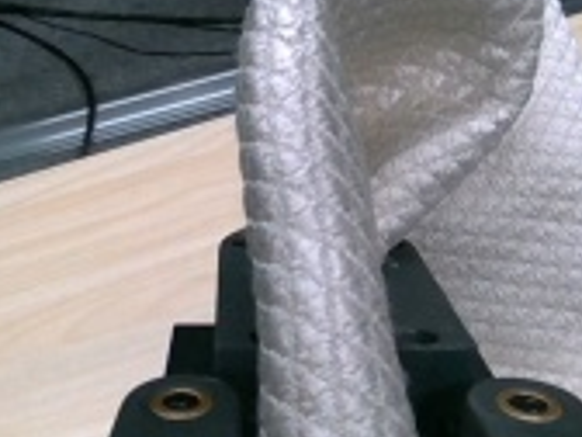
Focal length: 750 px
* **the surface at (493, 407) or the surface at (105, 345) farther away:** the surface at (105, 345)
* **the surface at (150, 123) distance from viewpoint:** 1283mm
* **the surface at (157, 206) camera range:** 413mm
* **the surface at (226, 43) depth value:** 1368mm
